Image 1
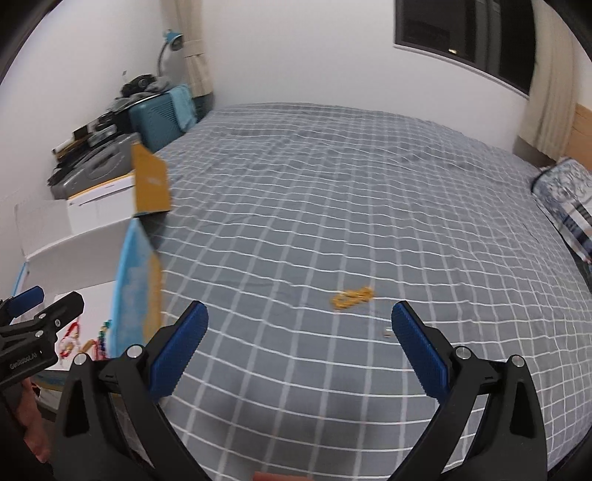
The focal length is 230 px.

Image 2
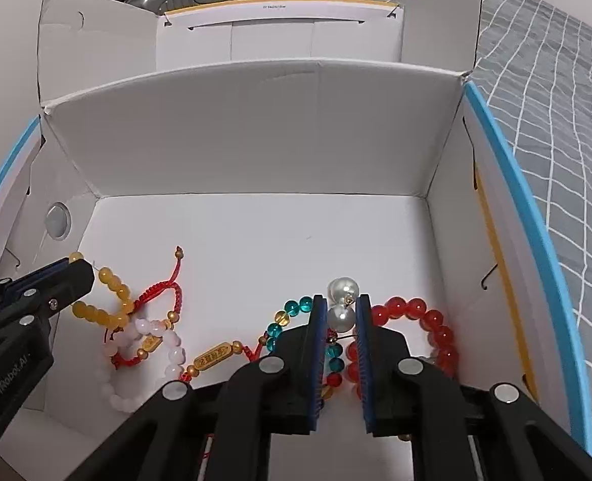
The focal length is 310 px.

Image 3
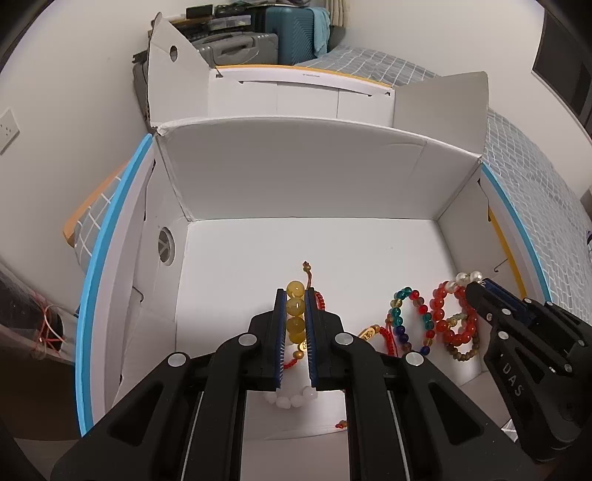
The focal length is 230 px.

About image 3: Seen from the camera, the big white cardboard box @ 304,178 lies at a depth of 8.2 in.
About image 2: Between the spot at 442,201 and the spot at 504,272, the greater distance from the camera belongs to the spot at 442,201.
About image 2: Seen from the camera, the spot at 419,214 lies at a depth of 9.6 in.
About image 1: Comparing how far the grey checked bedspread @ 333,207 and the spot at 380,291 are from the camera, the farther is the grey checked bedspread @ 333,207.
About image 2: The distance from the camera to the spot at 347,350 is 7.4 in.
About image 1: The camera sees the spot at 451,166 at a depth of 27.6 in.
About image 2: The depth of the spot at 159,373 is 7.6 in.
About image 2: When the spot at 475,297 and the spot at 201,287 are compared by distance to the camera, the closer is the spot at 475,297.
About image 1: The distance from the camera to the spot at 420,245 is 15.9 in.
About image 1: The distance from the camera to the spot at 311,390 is 9.2 in.
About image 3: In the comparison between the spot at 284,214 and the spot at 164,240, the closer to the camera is the spot at 164,240.
